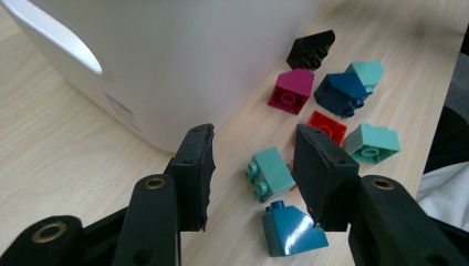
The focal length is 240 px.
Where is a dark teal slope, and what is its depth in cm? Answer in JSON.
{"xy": [293, 229], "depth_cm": 15.1}
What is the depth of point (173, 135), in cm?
16.4
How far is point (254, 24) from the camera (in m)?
0.139
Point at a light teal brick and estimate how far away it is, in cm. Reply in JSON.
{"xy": [270, 172], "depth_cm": 17.0}
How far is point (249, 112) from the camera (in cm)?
23.1
